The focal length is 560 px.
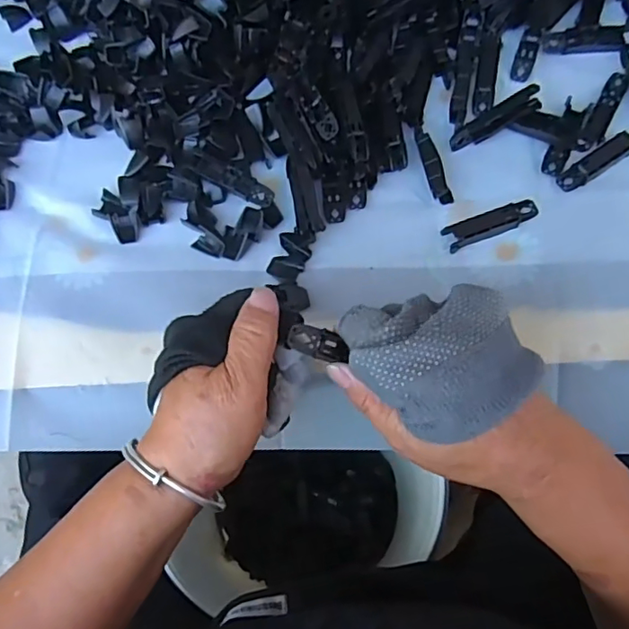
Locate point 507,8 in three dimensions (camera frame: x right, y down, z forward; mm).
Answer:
(143, -223, 442)

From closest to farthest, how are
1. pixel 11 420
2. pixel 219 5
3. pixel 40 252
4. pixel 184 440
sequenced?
pixel 184 440
pixel 11 420
pixel 40 252
pixel 219 5

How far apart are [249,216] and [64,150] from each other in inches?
6.53

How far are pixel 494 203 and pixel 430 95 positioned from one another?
0.104m

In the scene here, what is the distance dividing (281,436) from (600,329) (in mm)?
217

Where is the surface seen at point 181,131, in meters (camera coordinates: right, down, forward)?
(-0.100, -0.135, 0.438)

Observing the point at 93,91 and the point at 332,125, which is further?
the point at 93,91

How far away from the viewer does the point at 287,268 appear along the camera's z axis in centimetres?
38.8

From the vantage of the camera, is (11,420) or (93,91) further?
(93,91)

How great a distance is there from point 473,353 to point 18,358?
0.983 ft

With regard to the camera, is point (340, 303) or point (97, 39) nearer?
point (340, 303)

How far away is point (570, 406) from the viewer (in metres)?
0.353

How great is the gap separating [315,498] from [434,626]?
499 mm

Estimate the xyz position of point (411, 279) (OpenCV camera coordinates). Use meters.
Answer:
(0.066, -0.022, 0.383)

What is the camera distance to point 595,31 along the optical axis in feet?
1.454

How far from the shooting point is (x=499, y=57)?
0.440m

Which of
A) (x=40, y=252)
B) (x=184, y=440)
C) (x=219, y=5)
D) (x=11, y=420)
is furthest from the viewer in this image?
(x=219, y=5)

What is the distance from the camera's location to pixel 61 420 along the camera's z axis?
365mm

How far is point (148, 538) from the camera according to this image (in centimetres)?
26.0

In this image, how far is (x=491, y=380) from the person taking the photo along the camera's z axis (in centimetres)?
26.0

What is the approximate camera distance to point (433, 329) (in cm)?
25.5

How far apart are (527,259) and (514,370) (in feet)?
0.446

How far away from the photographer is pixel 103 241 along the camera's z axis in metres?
0.406
